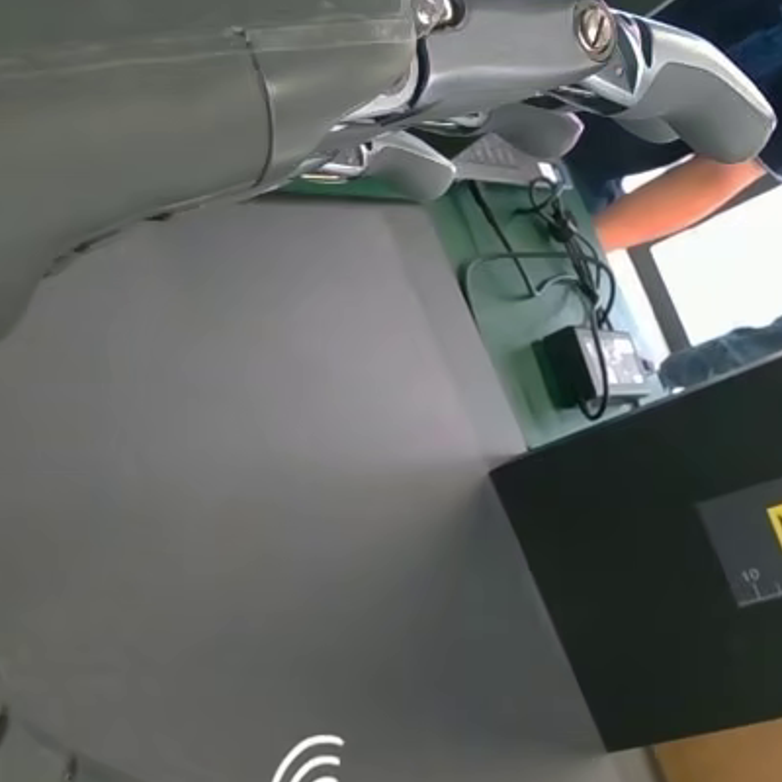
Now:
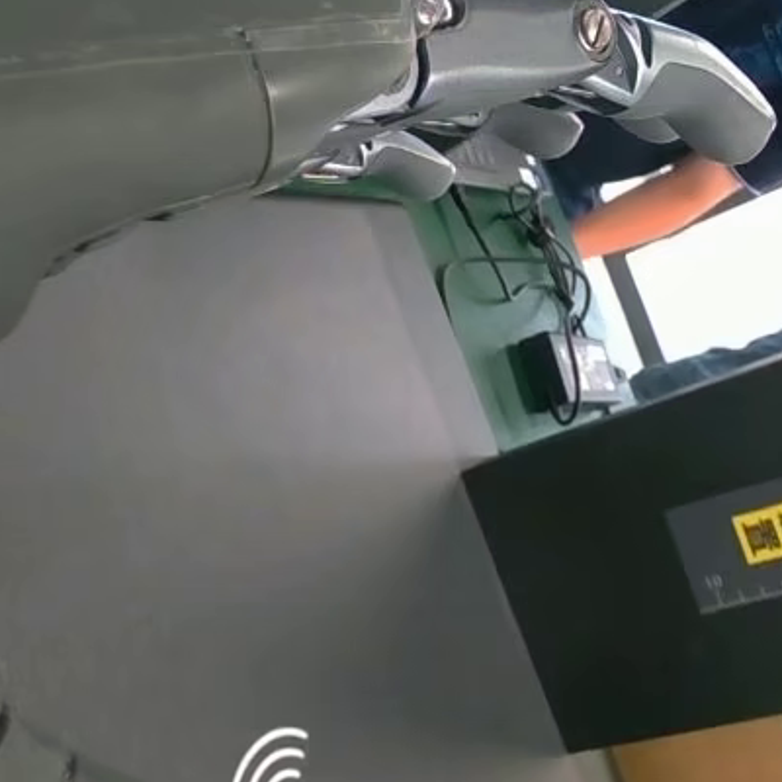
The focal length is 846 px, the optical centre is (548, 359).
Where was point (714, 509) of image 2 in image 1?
[748, 500]
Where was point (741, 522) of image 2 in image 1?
[777, 514]
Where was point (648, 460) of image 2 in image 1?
[678, 453]
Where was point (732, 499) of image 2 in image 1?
[766, 490]
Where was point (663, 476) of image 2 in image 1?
[694, 468]
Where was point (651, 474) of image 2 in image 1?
[682, 466]
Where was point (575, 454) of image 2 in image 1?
[604, 449]
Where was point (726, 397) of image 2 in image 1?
[756, 386]
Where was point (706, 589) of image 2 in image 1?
[743, 582]
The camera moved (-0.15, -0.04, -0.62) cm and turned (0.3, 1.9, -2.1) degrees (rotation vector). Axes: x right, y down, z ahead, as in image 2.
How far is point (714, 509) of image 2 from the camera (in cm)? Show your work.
In image 1: (748, 500)
Lens distortion: small
Without the rotation = (748, 500) rotated by (-0.3, -1.9, 2.1) degrees = (713, 510)
Disparity in x = 713 - 714 = -1 px, too small to triangulate
Depth ≈ 37.5 cm
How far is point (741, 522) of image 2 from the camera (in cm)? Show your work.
In image 1: (777, 514)
Lens distortion: small
Without the rotation = (777, 514) rotated by (-0.3, -1.9, 2.1) degrees = (742, 525)
Disparity in y = 525 - 522 = 3 px, too small to triangulate
Depth ≈ 37.1 cm
